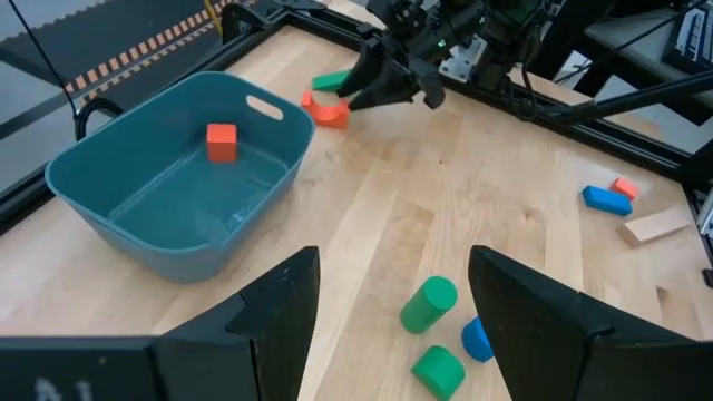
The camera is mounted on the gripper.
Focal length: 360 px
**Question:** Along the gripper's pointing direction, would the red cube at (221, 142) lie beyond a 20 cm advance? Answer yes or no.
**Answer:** Yes.

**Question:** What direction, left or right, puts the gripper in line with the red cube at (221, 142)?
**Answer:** Left.

